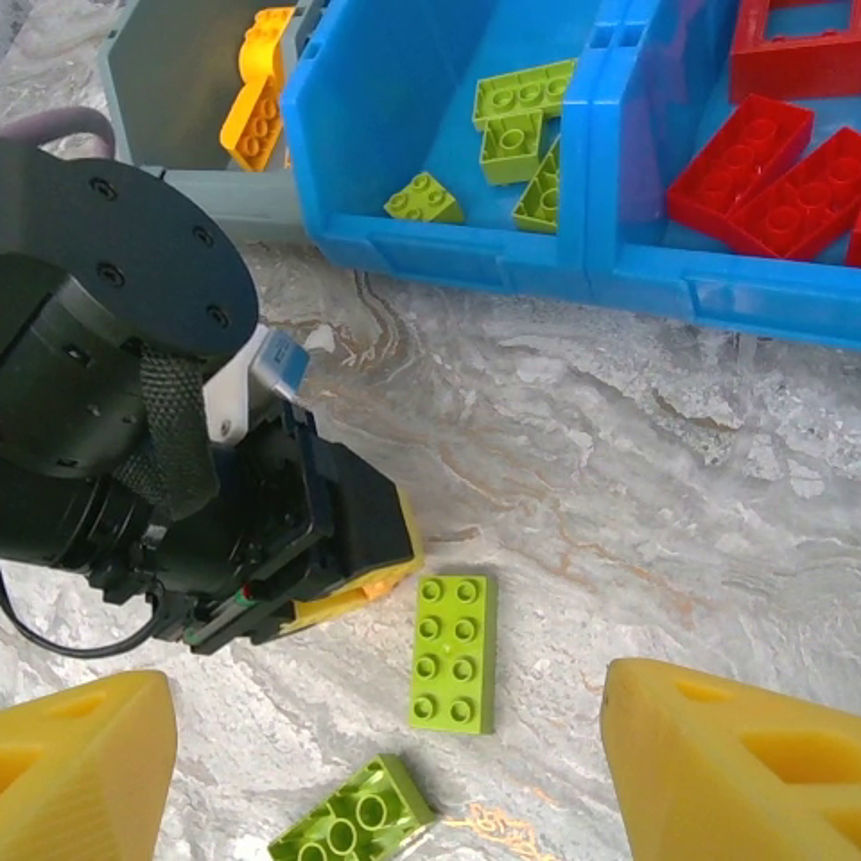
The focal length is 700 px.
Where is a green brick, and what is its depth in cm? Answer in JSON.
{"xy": [454, 653], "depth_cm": 29.4}
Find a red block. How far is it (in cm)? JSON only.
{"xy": [793, 219], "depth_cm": 30.1}
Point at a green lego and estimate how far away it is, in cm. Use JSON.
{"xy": [363, 824], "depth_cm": 27.9}
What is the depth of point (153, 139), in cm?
44.2
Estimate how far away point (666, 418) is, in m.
0.313
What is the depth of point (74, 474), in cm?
17.7
